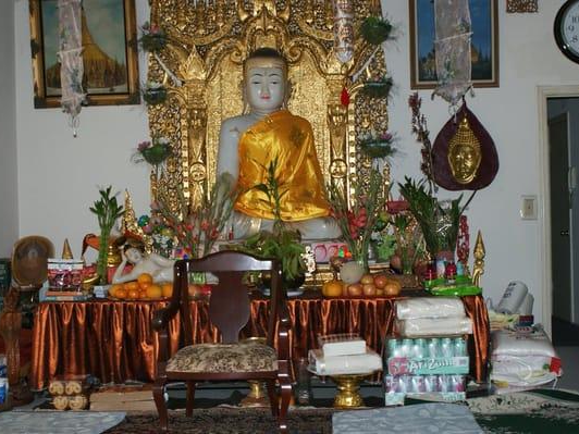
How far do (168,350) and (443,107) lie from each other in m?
3.39

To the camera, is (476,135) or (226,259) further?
(476,135)

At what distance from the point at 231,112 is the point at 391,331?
264 cm

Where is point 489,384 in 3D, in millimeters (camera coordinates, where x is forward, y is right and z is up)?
(4682, 1151, -966)

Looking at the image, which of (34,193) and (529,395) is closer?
(529,395)

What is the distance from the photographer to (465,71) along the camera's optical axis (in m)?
5.88

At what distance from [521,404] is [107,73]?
160 inches

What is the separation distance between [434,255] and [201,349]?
189 centimetres

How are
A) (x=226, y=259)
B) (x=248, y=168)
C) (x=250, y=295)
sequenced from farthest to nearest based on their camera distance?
(x=248, y=168) > (x=250, y=295) > (x=226, y=259)

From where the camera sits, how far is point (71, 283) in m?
4.69

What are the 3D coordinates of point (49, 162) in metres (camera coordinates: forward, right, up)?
(6.51, -1.94, 0.44)

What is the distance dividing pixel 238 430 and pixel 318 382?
1.08 meters

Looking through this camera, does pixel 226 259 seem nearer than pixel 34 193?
Yes

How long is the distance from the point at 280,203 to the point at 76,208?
5.73 feet

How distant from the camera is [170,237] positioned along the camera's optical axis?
17.9 ft

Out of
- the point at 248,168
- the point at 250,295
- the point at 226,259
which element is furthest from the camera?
the point at 248,168

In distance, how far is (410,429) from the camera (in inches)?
146

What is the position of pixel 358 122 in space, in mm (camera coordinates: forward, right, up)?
(6395, 545, 748)

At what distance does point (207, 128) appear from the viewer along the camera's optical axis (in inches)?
253

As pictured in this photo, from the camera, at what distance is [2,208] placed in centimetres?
623

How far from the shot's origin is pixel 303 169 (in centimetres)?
622

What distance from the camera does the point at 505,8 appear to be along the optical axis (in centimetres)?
635

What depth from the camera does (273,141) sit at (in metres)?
6.19
